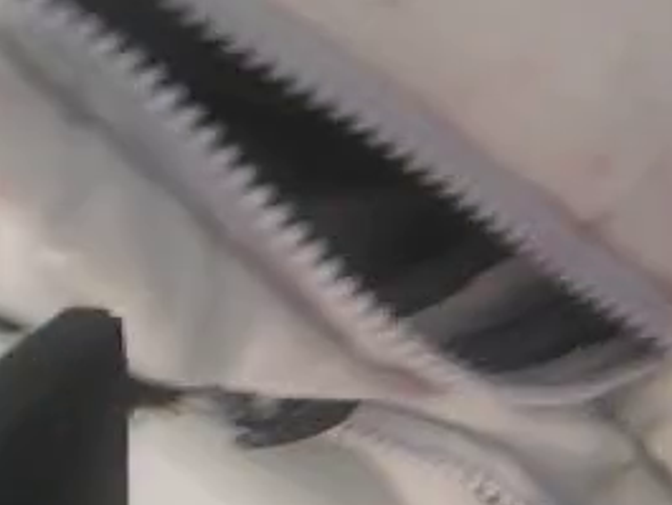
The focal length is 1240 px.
Of point (328, 496) and point (46, 338), which one is farther from the camera?
Point (328, 496).
How much farther from the camera is point (178, 470) than point (3, 409)?
Around 0.198 m.
How far is point (115, 333) from me, looking through this camera?
Around 0.115 m.
